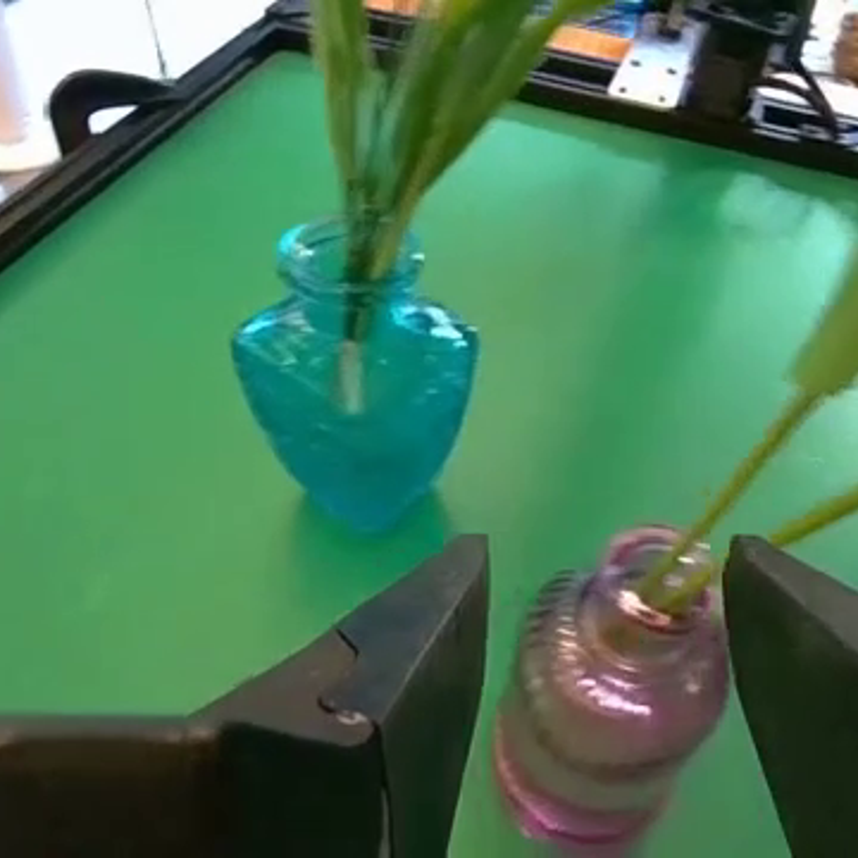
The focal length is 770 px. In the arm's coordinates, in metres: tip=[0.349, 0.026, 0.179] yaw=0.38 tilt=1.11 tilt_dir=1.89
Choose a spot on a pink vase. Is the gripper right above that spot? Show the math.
Pink vase: pixel (608, 692)
Spot straight below the gripper: below the picture
Offset right in the picture: about 0.017 m
Offset up in the picture: about 0.018 m
Picture right, in the arm's axes = (cos(yaw), sin(yaw)) = (cos(0.38), sin(0.38)) = (0.929, 0.371)
Picture up, in the arm's axes = (-sin(yaw), cos(yaw)) = (-0.371, 0.929)
Move = offset right * picture right + offset up * picture up = 0.017 * (0.929, 0.371) + 0.018 * (-0.371, 0.929) = (0.009, 0.023) m
Target = tip + move = (0.349, 0.026) + (0.009, 0.023) = (0.358, 0.049) m
Distance to move = sqrt(0.009^2 + 0.023^2) = 0.025 m
Lined up (within 0.02 m)? 0.025 >= 0.02, so no
